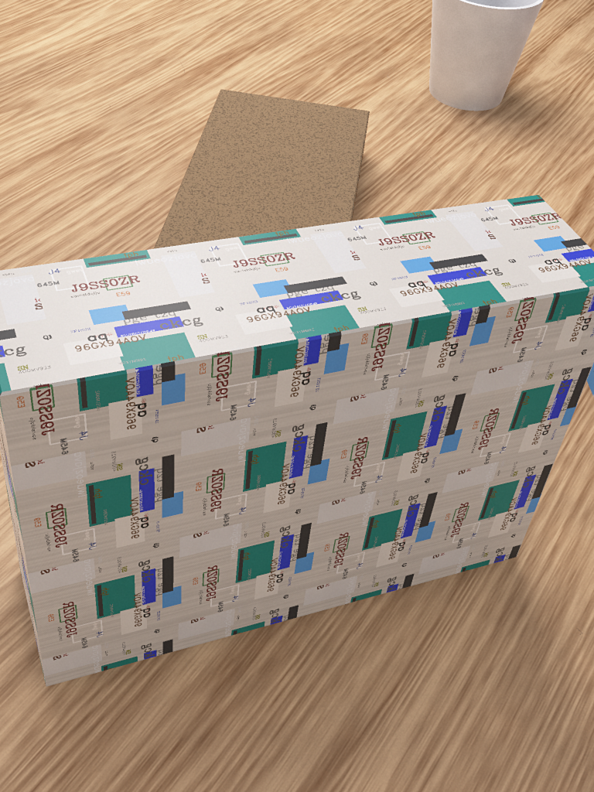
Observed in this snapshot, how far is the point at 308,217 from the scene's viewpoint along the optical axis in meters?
0.567

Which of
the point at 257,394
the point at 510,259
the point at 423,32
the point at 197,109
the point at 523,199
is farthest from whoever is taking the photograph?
the point at 423,32

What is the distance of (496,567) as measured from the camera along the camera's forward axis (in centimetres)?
43.8

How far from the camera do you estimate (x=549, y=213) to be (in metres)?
0.365

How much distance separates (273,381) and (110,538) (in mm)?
79

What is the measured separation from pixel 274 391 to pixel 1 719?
168 millimetres

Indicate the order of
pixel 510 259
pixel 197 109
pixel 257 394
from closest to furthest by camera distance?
pixel 257 394 < pixel 510 259 < pixel 197 109

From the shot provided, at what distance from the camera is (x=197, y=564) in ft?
1.173

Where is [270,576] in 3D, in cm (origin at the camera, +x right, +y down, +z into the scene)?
(-1.0, 7.0, 38.0)

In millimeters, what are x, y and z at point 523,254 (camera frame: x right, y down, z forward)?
(79, -49, 343)

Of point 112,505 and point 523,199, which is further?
point 523,199

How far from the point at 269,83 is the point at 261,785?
553mm

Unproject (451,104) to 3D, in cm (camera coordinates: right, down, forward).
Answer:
(11.8, -22.3, 75.5)

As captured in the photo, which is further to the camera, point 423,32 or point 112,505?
point 423,32

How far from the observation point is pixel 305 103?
0.669 m

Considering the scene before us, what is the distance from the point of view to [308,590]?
0.397 meters

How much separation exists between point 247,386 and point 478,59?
50.4 cm

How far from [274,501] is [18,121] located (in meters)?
0.443

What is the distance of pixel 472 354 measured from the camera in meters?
0.334

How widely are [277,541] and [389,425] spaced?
0.207 ft

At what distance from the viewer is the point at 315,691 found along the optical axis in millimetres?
386

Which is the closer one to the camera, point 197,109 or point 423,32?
point 197,109

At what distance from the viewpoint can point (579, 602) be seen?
42.8 centimetres
